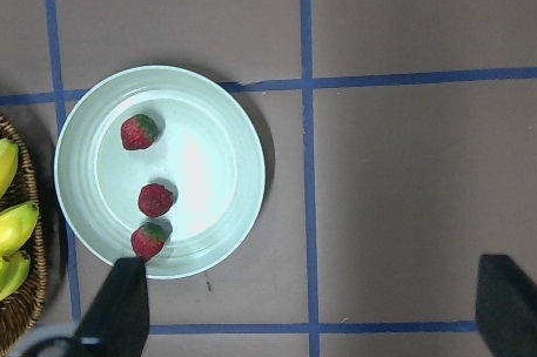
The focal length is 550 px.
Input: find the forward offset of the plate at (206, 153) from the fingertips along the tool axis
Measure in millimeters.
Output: ~346 millimeters
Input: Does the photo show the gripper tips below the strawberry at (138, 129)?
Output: yes
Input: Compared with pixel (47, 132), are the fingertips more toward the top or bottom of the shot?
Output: bottom
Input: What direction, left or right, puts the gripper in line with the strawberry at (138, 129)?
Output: left
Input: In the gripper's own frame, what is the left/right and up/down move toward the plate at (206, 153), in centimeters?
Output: left 8.0 centimeters, down 5.2 centimeters
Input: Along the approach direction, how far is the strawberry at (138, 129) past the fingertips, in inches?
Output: ~12.8 inches
